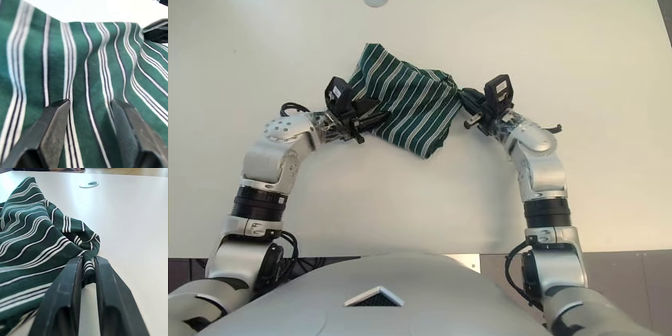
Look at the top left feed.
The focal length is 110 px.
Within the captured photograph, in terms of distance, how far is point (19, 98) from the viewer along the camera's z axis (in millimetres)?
83

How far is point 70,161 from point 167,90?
124 millimetres

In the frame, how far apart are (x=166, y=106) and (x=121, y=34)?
97mm

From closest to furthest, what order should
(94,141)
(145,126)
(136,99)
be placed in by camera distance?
(145,126) < (94,141) < (136,99)

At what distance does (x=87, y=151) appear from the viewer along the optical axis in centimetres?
7.6

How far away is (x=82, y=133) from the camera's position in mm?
84

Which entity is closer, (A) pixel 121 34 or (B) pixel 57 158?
(B) pixel 57 158

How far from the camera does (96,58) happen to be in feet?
0.38

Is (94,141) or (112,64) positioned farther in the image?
(112,64)

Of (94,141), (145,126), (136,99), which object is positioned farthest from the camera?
(136,99)

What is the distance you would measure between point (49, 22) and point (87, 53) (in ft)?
0.13

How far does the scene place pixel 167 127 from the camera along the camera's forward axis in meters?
0.09

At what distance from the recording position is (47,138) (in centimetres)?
5.6

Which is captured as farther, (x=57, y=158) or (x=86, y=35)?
(x=86, y=35)

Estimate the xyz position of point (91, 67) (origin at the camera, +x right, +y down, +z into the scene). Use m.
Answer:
(0.007, -0.017, 0.106)

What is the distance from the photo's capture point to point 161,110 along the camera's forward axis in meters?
0.10

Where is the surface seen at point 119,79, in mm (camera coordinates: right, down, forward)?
(38, -5, 113)

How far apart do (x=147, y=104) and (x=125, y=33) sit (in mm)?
92

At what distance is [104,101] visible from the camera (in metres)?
0.10

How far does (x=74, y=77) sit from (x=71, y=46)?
0.03 metres

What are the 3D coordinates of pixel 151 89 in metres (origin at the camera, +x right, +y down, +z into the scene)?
(0.076, 0.006, 0.117)

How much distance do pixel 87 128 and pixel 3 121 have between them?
0.06 m

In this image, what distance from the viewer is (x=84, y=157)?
7.4 cm
